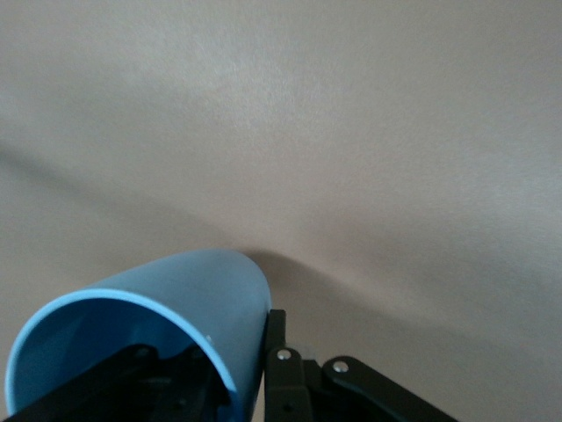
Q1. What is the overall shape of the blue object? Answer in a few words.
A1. A hollow, rounded cylinder

Q2. Depth reading at the light blue cup at (167, 308)?
A2. About 9.6 centimetres

Q3. Of the surface at (145, 388) and the surface at (379, 296), is the latter farther from the camera? Answer yes or no.
A3. Yes

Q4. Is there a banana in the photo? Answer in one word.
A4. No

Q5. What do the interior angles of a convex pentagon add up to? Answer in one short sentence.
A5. They add up to 540 degrees.

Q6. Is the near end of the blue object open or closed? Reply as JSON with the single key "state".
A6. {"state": "open"}

Q7. hey which is further back, the surface at (336, 387) or the surface at (522, 120)
A7. The surface at (522, 120)

